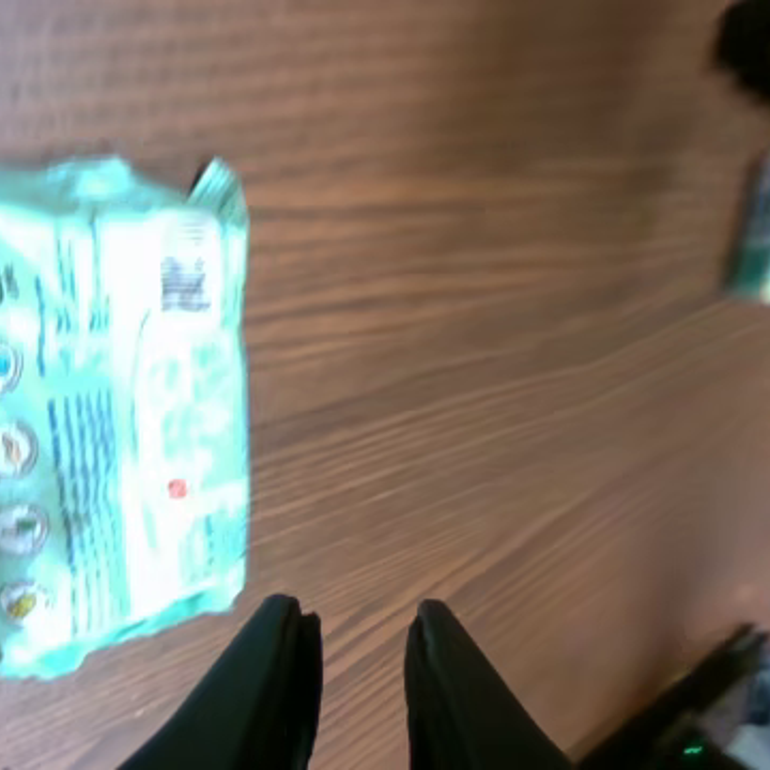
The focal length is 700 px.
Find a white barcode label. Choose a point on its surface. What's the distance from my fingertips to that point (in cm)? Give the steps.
Where the fingertips would meet: pixel (343, 632), depth ≈ 9.5 cm
White barcode label: pixel (189, 268), depth ≈ 17.5 cm
Ahead = object depth − fingertip depth = 17.5 − 9.5 = 8.0 cm
Right of the fingertips ≈ -4.0 cm
Down from the fingertips ≈ -6.3 cm
Total distance = √(ahead² + right² + down²) = √(8.0² + (-4.0)² + (-6.3)²) = 10.9 cm
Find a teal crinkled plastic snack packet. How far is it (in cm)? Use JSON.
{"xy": [80, 264], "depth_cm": 16.0}
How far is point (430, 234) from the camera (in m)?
0.24
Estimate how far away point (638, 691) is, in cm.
46.5
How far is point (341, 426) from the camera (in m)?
0.24
